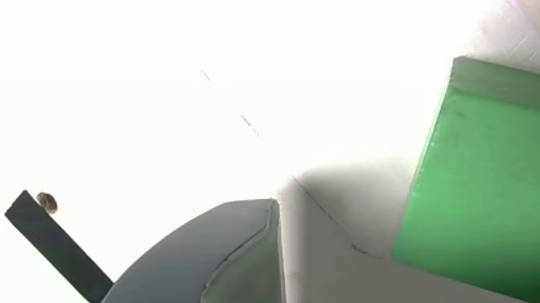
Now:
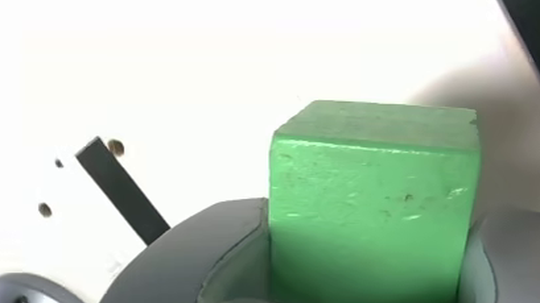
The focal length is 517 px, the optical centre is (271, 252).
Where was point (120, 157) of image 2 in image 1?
[54, 213]
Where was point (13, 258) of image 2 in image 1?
out of view
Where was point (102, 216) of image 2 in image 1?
[46, 282]
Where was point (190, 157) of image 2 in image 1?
[132, 207]
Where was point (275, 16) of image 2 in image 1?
[206, 15]
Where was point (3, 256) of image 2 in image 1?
out of view
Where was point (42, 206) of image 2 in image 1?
out of view
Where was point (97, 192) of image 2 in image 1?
[35, 255]
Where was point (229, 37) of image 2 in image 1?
[153, 50]
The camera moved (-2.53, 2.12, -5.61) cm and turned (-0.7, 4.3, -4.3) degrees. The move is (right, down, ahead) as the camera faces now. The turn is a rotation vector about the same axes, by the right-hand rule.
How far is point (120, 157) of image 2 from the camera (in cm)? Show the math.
Same point in image 1: (54, 213)
Lens distortion: small
Without the rotation = (54, 213) rotated by (0.7, -4.3, 4.3) degrees = (10, 187)
Parallax in x = 10 - 120 = -110 px
Pixels from centre = 10 - 271 = -261 px
Depth = (focal length * move right - pixels from centre * move ahead) / parallax = (517 * (-2.53) - (-261) * (-5.61)) / (-110) = (-1308.01 - 1464.21) / (-110) = -2772.22 / (-110) = 25.2 cm
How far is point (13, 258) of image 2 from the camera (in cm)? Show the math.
Same point in image 1: out of view, so can't triangulate
Estimated depth: about 30.5 cm
